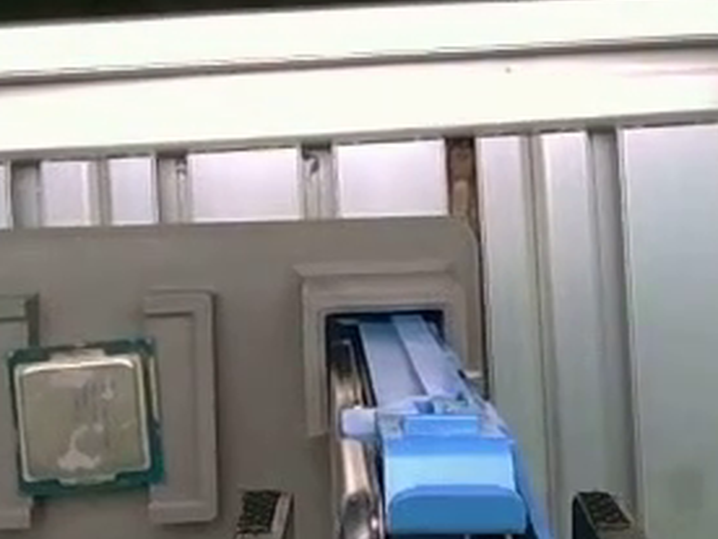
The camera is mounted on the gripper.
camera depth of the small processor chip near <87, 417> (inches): 10.2
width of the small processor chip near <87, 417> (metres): 0.035
